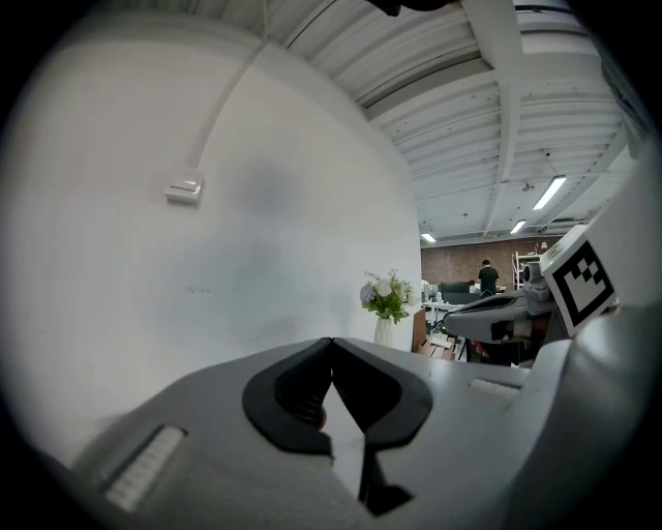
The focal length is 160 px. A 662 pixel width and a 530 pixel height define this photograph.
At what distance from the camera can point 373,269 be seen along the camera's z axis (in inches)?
35.44

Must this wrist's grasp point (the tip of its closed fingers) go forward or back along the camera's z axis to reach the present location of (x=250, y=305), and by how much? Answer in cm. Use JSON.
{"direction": "forward", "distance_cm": 31.5}

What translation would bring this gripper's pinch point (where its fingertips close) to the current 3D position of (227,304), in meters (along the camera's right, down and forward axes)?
(-0.295, 0.059, 0.268)

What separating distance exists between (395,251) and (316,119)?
1012mm

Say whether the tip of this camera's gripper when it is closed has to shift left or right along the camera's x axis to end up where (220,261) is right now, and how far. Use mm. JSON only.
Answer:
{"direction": "left", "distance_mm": 308}

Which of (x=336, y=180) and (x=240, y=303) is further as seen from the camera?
(x=336, y=180)

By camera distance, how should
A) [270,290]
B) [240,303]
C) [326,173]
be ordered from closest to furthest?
[240,303] → [270,290] → [326,173]

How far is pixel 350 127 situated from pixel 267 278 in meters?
1.11

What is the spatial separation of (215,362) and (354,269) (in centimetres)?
66.4

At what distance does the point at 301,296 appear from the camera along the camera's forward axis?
0.55 metres

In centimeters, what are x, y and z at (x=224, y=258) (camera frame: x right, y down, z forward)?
(-29.3, -1.7, 38.3)

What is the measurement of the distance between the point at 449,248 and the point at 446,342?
18.185ft

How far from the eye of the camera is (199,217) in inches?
13.20

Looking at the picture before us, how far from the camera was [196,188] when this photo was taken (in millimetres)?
293

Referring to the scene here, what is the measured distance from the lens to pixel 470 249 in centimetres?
473.4

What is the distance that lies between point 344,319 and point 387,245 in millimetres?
615

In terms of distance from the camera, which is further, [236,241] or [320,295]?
[320,295]

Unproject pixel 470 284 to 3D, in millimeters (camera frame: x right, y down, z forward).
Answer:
(3082, 440, 2766)

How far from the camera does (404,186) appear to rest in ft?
4.98

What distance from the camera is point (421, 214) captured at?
3.58m

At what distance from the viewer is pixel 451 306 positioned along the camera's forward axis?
108.24 inches

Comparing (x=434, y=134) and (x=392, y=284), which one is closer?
(x=392, y=284)

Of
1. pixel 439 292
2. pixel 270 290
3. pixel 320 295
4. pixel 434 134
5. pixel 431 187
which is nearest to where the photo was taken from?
pixel 270 290

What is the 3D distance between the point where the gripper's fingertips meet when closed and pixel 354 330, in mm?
701

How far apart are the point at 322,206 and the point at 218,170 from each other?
410 mm

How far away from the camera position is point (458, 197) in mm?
2484

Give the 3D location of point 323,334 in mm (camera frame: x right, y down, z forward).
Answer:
(-31, 289, 604)
